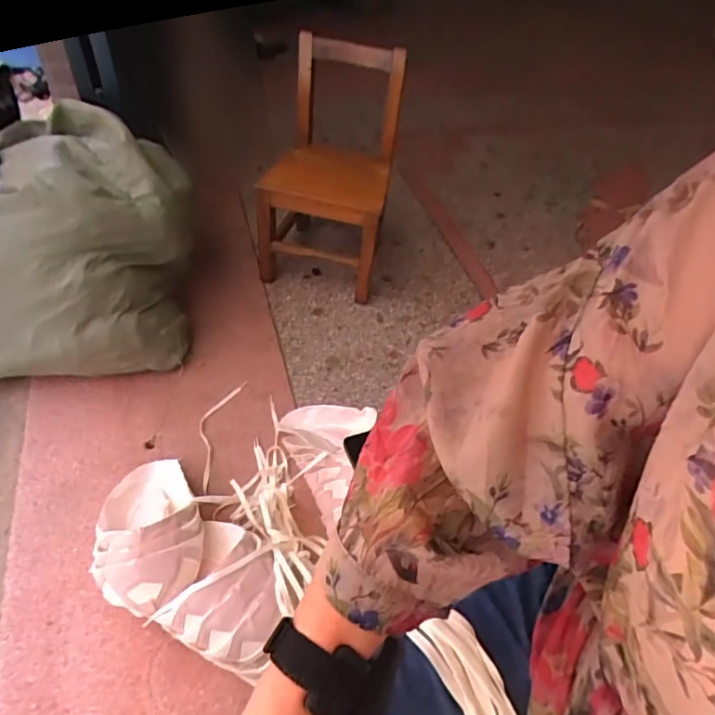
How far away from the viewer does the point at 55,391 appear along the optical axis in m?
1.053

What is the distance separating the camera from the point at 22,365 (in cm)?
96.7

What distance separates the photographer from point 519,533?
273 mm

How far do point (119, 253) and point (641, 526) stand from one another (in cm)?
94.5

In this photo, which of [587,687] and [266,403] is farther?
[266,403]

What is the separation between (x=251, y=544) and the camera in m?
0.755

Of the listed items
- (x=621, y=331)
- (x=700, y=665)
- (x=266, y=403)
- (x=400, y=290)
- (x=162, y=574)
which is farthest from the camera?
(x=400, y=290)

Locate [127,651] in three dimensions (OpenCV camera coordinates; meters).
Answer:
(-0.336, 0.429, 0.757)

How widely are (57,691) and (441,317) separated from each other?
1053 mm

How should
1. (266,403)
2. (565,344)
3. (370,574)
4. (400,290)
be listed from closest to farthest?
(565,344) → (370,574) → (266,403) → (400,290)

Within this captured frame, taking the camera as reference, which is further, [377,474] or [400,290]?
[400,290]

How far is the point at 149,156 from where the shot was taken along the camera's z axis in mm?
1014

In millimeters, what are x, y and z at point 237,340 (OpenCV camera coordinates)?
(-278, -40, 1197)

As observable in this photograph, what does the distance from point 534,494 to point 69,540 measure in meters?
0.852

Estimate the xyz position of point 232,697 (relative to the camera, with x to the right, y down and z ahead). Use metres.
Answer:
(-0.176, 0.480, 0.731)

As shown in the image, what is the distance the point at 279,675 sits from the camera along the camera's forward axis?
0.272m

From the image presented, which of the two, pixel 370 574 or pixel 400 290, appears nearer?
pixel 370 574

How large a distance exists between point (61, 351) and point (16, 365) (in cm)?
9.1

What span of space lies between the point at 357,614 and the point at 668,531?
0.159m

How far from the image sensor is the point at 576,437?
247 millimetres

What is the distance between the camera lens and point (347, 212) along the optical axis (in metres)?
1.158

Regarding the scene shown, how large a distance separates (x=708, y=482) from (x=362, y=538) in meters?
0.166

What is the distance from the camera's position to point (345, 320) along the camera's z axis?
128.7cm
